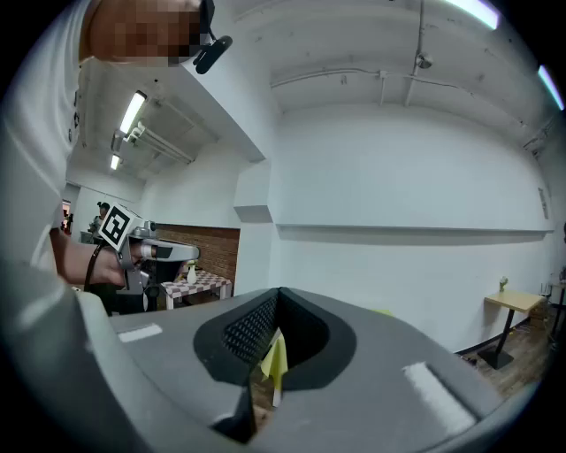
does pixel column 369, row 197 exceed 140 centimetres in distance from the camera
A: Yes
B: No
B
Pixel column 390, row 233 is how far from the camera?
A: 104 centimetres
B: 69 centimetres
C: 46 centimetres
A
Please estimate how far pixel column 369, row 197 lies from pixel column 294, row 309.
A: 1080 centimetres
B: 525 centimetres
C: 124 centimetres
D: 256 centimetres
C
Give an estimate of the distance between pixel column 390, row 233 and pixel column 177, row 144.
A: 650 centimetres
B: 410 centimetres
B
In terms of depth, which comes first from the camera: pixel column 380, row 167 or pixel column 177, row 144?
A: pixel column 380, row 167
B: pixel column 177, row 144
A
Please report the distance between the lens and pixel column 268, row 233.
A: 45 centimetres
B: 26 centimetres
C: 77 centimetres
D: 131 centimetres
D
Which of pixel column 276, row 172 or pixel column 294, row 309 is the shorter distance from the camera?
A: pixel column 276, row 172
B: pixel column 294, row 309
B
